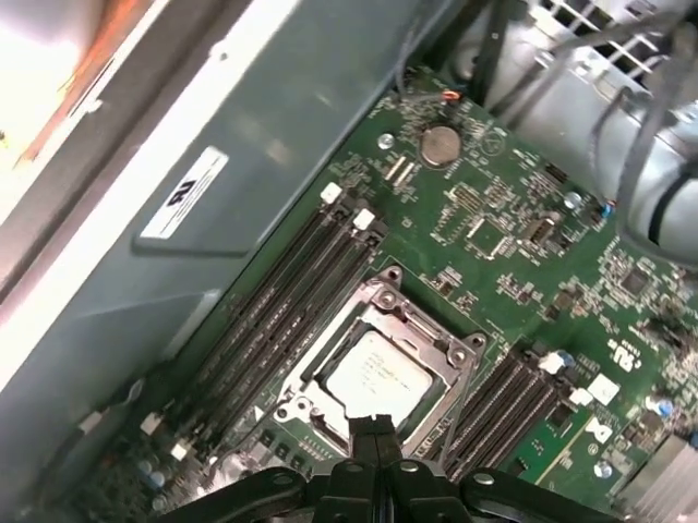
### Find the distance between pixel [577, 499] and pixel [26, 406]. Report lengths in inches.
My estimate is 9.9 in.

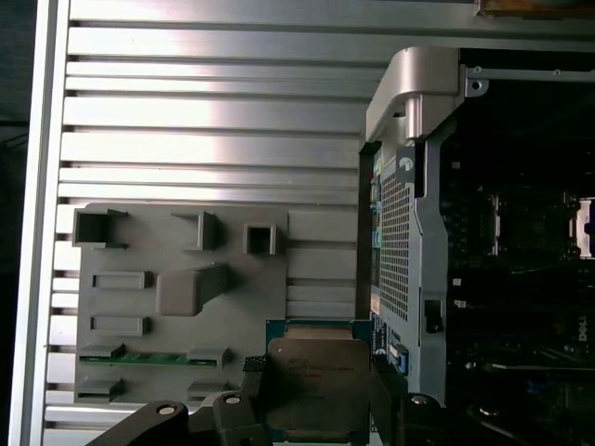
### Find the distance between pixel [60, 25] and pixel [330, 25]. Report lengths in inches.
My estimate is 11.9 in.

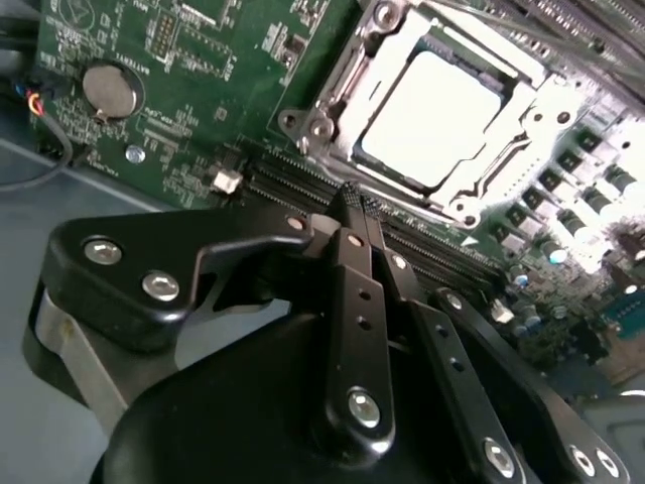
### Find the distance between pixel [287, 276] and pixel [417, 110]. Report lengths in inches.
My estimate is 3.3 in.

